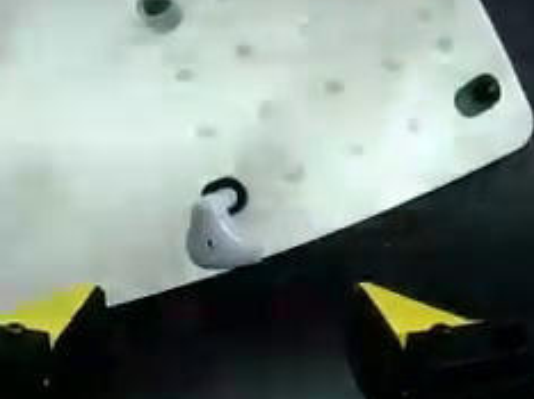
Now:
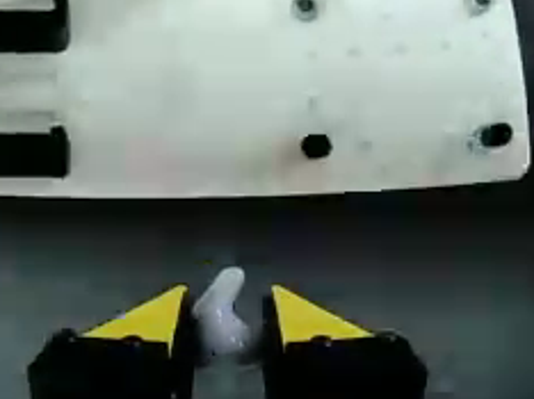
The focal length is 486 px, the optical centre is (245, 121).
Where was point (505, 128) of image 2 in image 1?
[487, 81]
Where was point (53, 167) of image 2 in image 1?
out of view
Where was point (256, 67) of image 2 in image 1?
[119, 111]
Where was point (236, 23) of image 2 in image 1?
[79, 63]
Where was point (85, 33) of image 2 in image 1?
out of view
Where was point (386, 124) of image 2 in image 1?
[319, 132]
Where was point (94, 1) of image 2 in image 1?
out of view
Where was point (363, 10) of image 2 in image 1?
out of view
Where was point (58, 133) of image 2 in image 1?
out of view
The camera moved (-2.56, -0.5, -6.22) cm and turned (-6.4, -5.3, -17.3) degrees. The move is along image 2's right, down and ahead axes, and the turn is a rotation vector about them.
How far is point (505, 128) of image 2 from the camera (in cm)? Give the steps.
Same point in image 1: (487, 81)
Lens distortion: too large to triangulate
Depth ≈ 18.6 cm
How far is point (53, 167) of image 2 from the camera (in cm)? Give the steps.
Same point in image 1: out of view, so can't triangulate
Depth ≈ 20.4 cm
